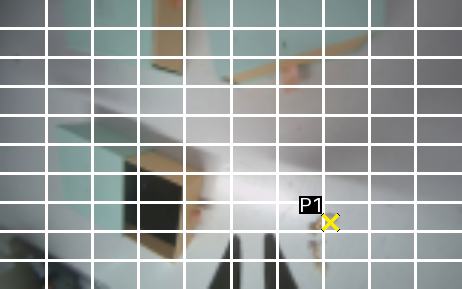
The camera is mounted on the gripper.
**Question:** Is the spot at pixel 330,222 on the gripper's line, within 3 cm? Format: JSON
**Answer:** {"value": false}

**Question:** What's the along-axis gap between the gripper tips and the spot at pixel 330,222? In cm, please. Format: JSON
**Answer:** {"value_cm": 3.6}

